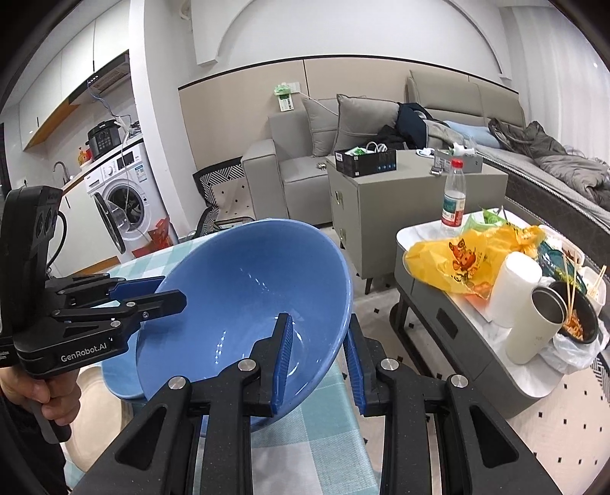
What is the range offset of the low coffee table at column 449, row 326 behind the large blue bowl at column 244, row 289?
About 25.5 cm.

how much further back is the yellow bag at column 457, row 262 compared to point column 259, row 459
About 28.9 cm.

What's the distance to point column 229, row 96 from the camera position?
About 139.4 cm.

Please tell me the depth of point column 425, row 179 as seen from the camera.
About 66.4 cm.

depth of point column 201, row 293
About 19.3 cm.

